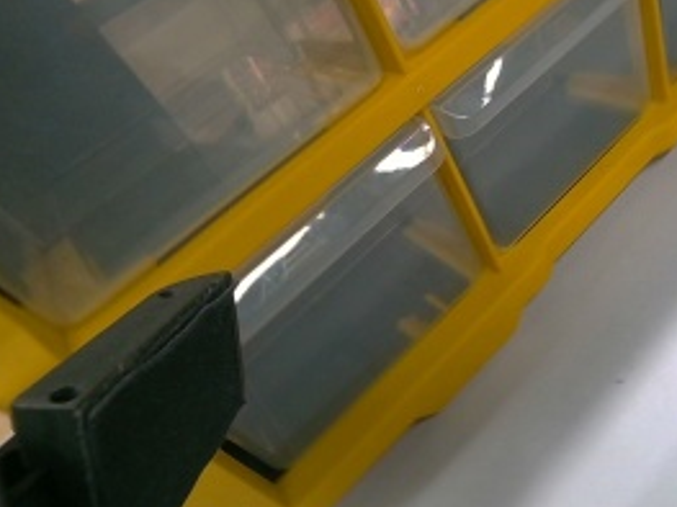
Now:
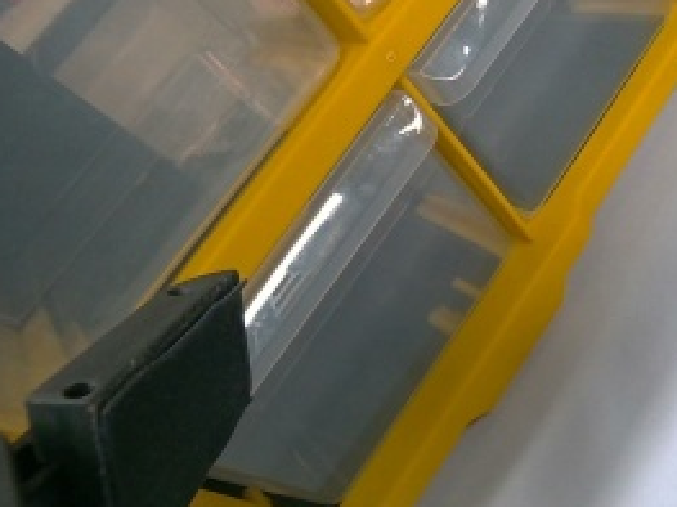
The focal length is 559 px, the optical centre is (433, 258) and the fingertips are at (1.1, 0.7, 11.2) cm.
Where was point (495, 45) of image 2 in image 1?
[502, 100]
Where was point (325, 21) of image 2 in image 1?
[375, 49]
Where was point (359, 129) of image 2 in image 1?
[379, 143]
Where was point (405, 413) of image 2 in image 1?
[361, 400]
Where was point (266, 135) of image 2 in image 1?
[294, 137]
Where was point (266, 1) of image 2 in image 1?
[320, 22]
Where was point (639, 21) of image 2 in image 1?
[619, 112]
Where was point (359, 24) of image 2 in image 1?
[401, 58]
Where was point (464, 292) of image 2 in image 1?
[433, 305]
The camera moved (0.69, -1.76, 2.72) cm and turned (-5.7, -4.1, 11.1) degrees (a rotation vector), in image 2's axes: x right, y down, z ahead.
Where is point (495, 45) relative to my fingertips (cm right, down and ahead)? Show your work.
Same point in image 1: (502, 100)
Lens distortion: small, but the shift is too small to rely on once the turn is undone
Depth ≈ 15.4 cm
Right of the camera = (x - centre x) * depth / focal length = (495 - 433) * 15.4 / 559 = 1.7 cm
Down from the camera = (y - centre y) * depth / focal length = (45 - 258) * 15.4 / 559 = -5.9 cm
From the fingertips = (right, down, depth) - fingertips = (1.7, -5.9, 15.4) - (1.1, 0.7, 11.2) = (0.6, -6.6, 4.2) cm
Between the fingers? no
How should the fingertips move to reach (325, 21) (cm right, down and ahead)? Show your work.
Same point in image 1: (375, 49)
Lens distortion: small
Without the rotation = (375, 49) rotated by (5.7, 4.1, -11.1) degrees = (367, -3)
Parallax in x = 367 - 325 = 42 px
Pixels from centre = 367 - 433 = -66 px
Depth = (focal length * move right - pixels from centre * move ahead) / parallax = (559 * 0.69 - (-66) * 2.72) / 42 = (385.71 - (-179.52)) / 42 = 565.23 / 42 = 13.5 cm
Right of the camera = (x - centre x) * depth / focal length = (325 - 433) * 13.5 / 559 = -2.6 cm
Down from the camera = (y - centre y) * depth / focal length = (21 - 258) * 13.5 / 559 = -5.7 cm
From the fingertips = (right, down, depth) - fingertips = (-2.6, -5.7, 13.5) - (1.1, 0.7, 11.2) = (-3.7, -6.4, 2.3) cm
Between the fingers? no
